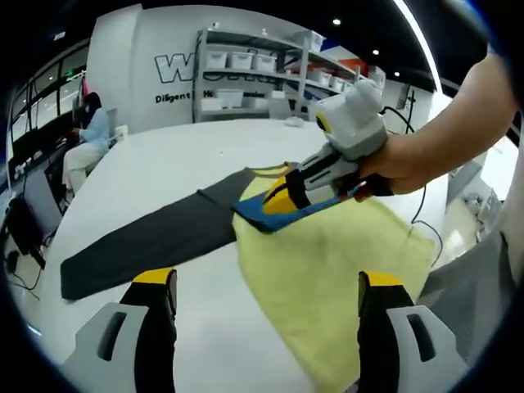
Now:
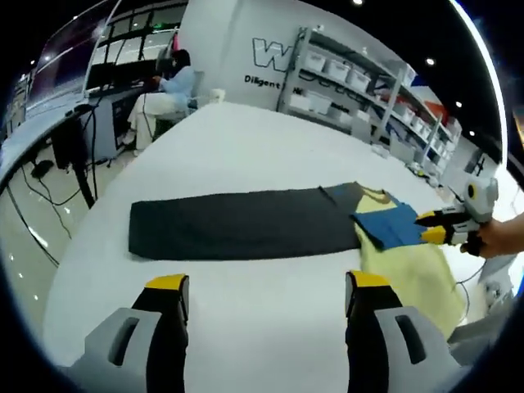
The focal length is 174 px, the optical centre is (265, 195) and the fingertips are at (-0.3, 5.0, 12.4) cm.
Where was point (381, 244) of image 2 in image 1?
[264, 226]
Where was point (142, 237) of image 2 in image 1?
[71, 284]
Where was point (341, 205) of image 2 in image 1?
[221, 200]
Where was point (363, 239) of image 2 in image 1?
[239, 229]
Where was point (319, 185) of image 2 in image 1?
[199, 188]
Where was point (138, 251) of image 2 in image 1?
[71, 296]
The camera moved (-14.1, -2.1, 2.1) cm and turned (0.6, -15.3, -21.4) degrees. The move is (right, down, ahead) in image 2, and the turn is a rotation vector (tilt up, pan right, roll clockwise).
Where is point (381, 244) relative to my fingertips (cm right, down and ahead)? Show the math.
In image 1: (264, 226)
Lens distortion: too large to triangulate
Depth by eye ≈ 23.7 cm
Right of the camera ≈ 19.5 cm
Down from the camera ≈ 8.2 cm
From the fingertips = (right, down, depth) - fingertips = (19.5, 8.2, 23.7) - (-0.3, 5.0, 12.4) = (19.8, 3.2, 11.3) cm
Would the fingertips close on that exact spot? no
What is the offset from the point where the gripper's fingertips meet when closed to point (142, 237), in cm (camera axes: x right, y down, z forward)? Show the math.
In image 1: (71, 284)
Lens distortion: too large to triangulate
Depth by eye ≈ 15.1 cm
Right of the camera ≈ -13.3 cm
Down from the camera ≈ 4.6 cm
From the fingertips = (right, down, depth) - fingertips = (-13.3, 4.6, 15.1) - (-0.3, 5.0, 12.4) = (-13.0, -0.4, 2.7) cm
Would the fingertips close on that exact spot? no
